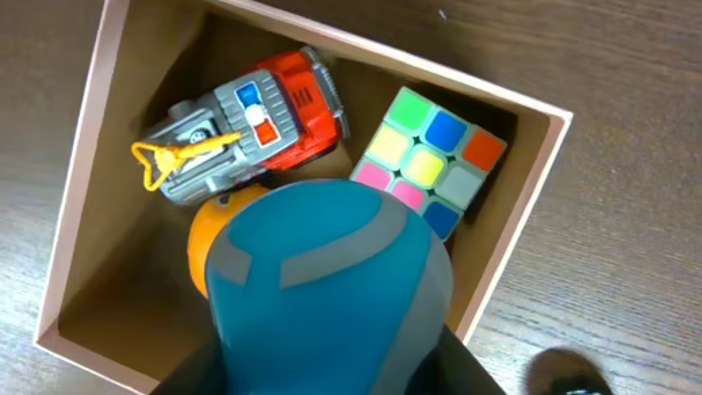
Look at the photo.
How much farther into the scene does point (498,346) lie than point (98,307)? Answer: 0.046 meters
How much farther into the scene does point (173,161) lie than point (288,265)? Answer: 0.123 meters
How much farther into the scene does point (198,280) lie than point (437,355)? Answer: 0.157 meters
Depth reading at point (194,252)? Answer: 0.229 meters
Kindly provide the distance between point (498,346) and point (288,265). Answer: 0.250 meters
